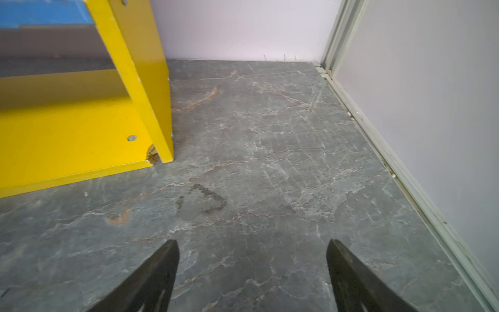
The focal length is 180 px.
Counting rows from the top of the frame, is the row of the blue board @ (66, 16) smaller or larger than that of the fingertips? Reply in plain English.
The row number is smaller for the blue board @ (66, 16).
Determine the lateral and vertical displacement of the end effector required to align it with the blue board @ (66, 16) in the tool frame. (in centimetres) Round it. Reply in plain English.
10 centimeters to the left and 11 centimeters up, then it's aligned.
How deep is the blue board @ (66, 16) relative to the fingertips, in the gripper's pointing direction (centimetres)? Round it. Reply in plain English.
6 centimeters from the fingertips.
